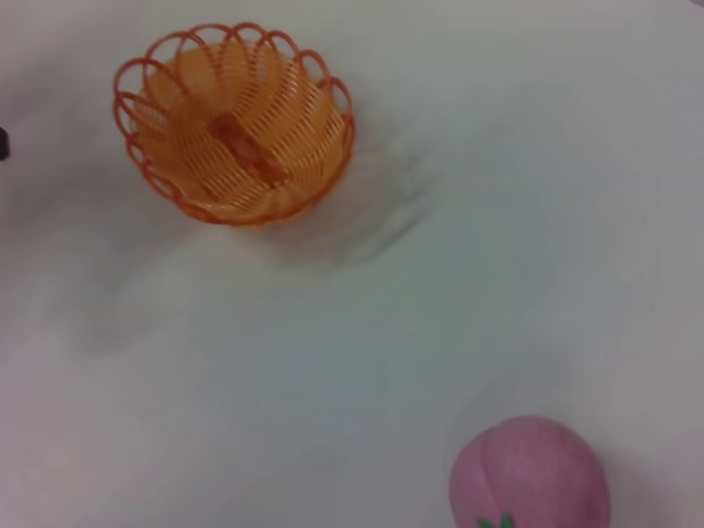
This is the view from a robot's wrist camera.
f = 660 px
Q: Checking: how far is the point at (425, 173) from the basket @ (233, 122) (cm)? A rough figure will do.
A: 14
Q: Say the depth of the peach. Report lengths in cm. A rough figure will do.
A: 26
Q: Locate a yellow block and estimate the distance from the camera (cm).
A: can't see any yellow block
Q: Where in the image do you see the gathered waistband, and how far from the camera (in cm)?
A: no gathered waistband visible
